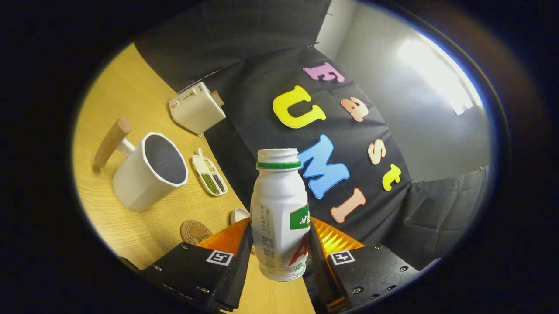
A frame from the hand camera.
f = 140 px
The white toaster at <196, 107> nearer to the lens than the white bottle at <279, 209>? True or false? False.
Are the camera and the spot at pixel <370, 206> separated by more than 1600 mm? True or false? False.
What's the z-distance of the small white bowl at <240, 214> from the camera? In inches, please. Maybe 15 in.
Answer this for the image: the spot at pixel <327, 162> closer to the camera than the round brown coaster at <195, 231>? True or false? False.
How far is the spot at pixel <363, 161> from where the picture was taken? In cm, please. That's 75 cm.
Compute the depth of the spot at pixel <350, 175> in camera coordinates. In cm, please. Approximately 73 cm.
